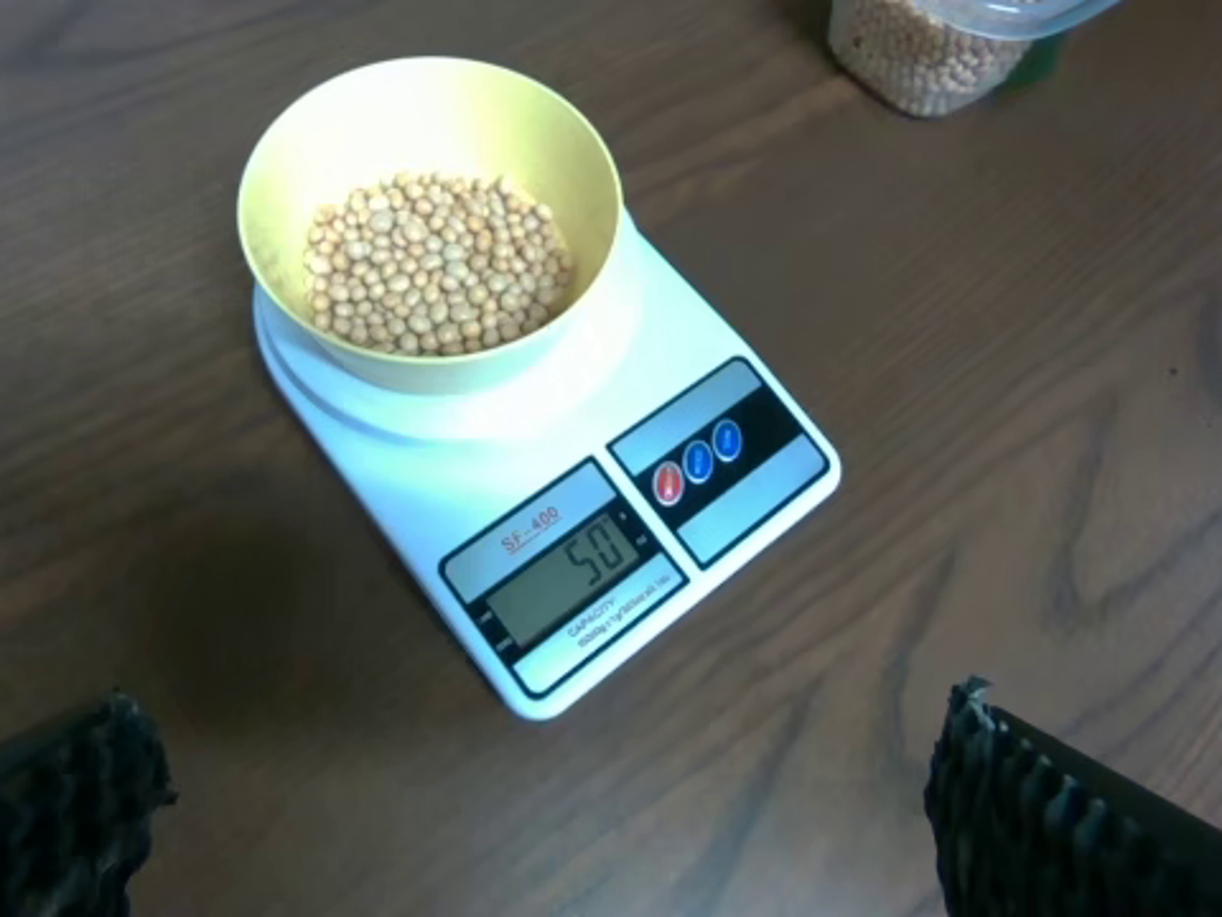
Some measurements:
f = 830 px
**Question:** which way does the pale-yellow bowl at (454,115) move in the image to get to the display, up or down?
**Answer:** Down

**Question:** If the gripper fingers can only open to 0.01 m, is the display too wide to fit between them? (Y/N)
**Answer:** Y

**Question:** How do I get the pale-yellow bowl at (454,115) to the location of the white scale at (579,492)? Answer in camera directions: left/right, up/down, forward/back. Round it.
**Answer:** 0.04 m right, 0.13 m down and 0.01 m back

